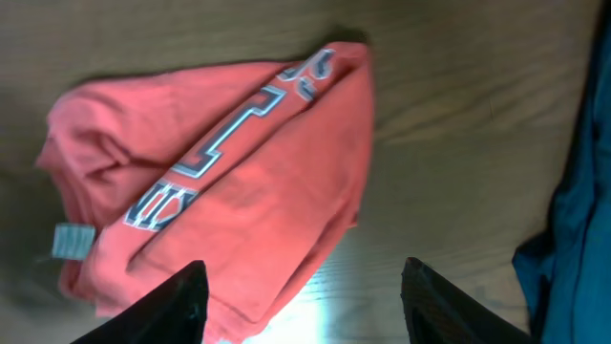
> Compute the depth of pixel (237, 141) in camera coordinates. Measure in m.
0.278 m from the camera.
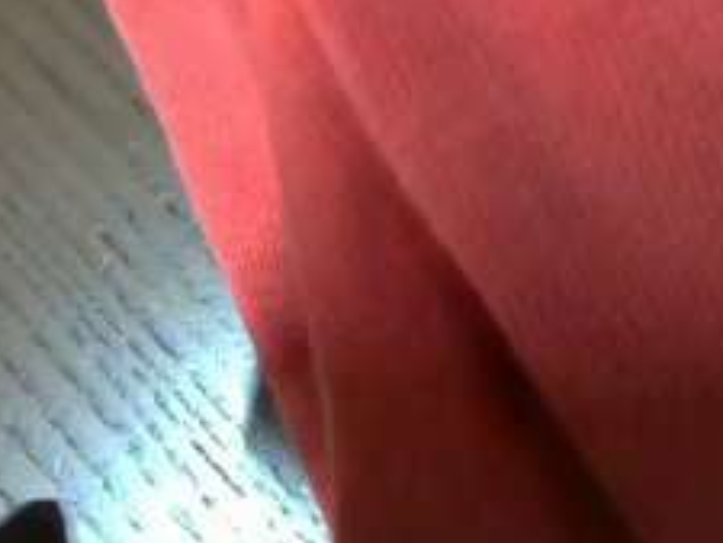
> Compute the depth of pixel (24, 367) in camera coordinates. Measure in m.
0.127 m from the camera.
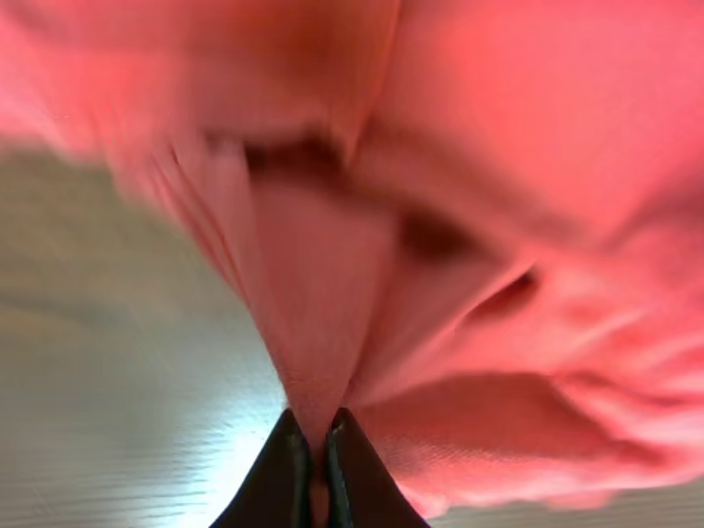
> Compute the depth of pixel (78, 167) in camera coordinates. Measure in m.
0.200 m from the camera.
